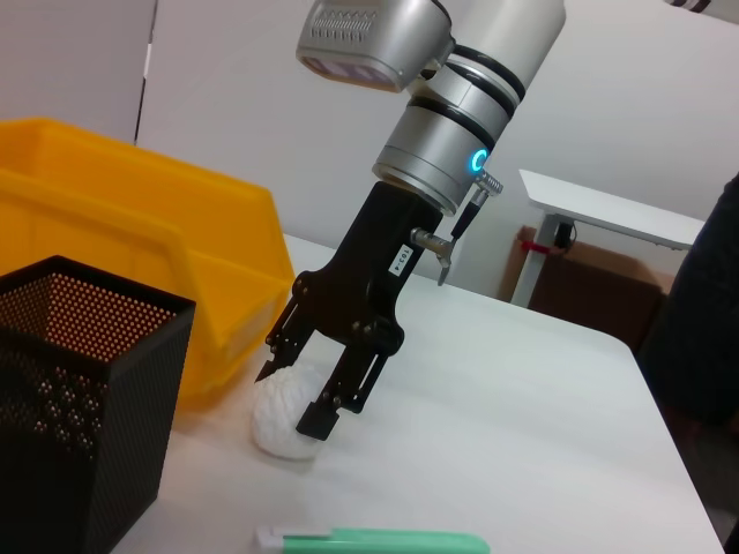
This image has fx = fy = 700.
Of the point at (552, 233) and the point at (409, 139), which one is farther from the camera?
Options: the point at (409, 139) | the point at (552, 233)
the point at (552, 233)
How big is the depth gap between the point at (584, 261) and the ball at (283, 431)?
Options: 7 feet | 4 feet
7 feet
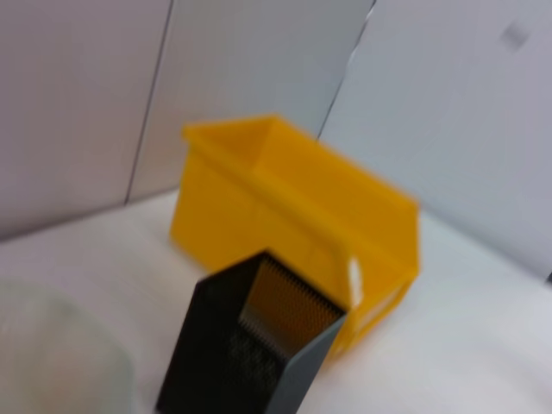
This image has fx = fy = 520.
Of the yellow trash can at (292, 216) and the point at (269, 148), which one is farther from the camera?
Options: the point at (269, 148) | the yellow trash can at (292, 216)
the point at (269, 148)
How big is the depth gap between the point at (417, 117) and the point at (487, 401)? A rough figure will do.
1 foot.
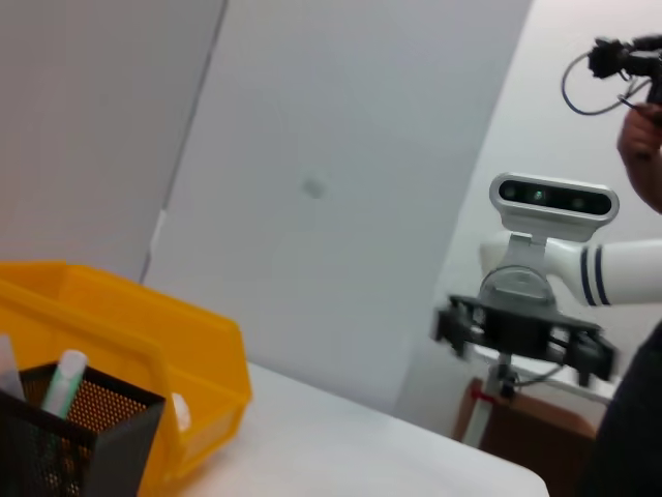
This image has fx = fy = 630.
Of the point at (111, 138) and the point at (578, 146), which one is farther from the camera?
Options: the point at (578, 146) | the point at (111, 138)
the point at (578, 146)
